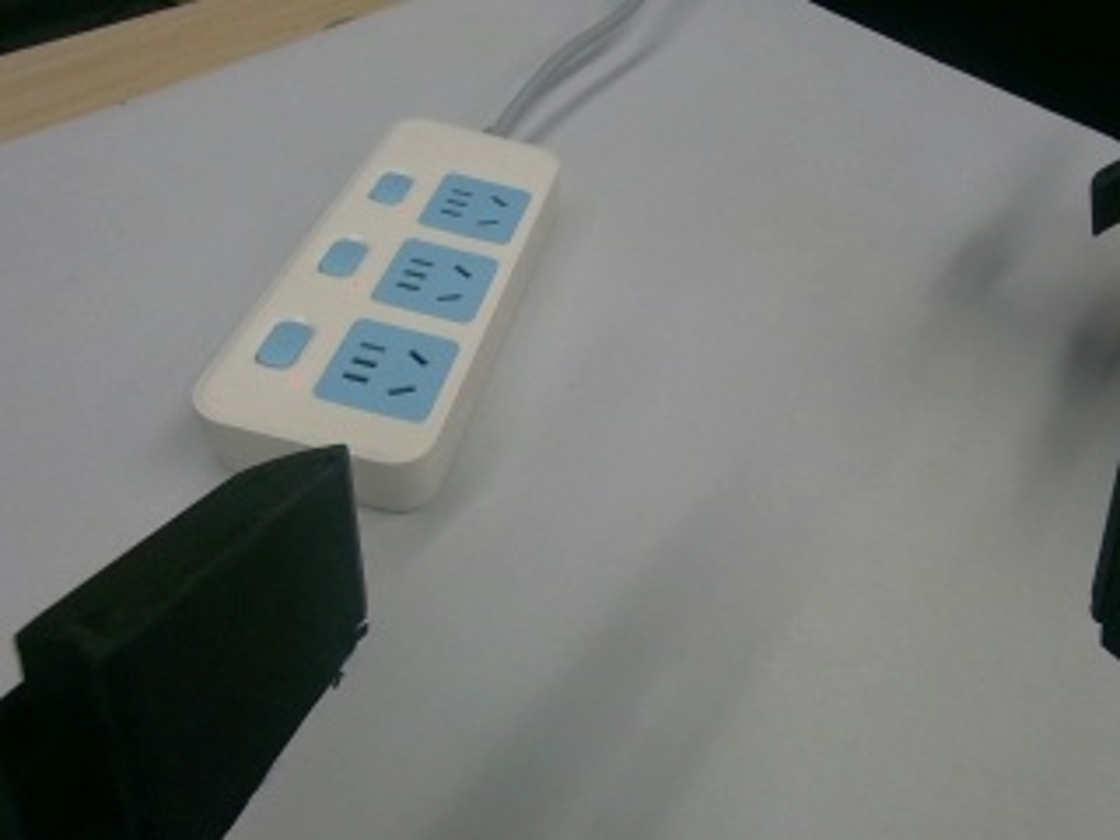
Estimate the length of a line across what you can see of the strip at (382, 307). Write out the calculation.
True span ≈ 7.4 cm
Opposite edges: (283, 266), (490, 352)
Apparent span = √((490 − 283)² + (352 − 266)²) = 224 px
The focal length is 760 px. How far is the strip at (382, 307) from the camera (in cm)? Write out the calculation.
Depth = focal length × true span ÷ apparent span = 760 × 7.4 ÷ 224 = 25.1 cm
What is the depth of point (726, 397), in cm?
29.1
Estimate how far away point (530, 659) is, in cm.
21.7
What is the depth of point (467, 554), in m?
0.232
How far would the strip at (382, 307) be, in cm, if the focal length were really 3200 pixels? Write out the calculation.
Depth = focal length × true span ÷ apparent span = 3200 × 7.4 ÷ 224 = 105.7 cm
